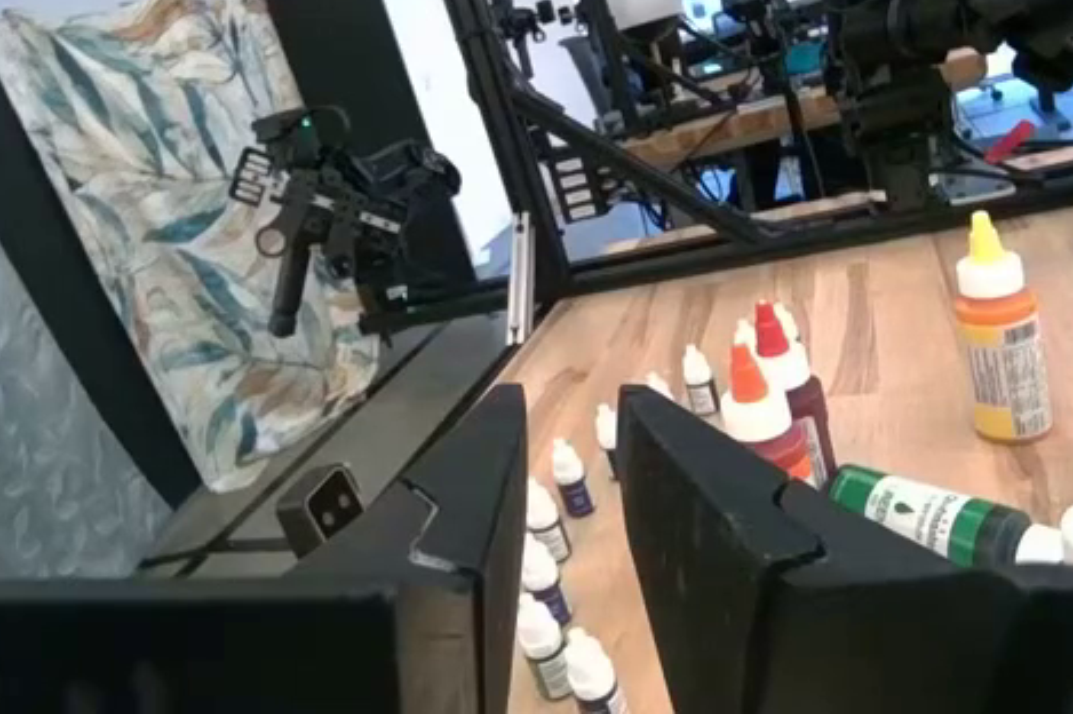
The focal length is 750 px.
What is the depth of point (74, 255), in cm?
241.0
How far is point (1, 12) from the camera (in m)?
2.401
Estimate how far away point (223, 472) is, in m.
2.787
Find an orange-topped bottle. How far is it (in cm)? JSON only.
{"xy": [998, 314], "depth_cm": 35.5}
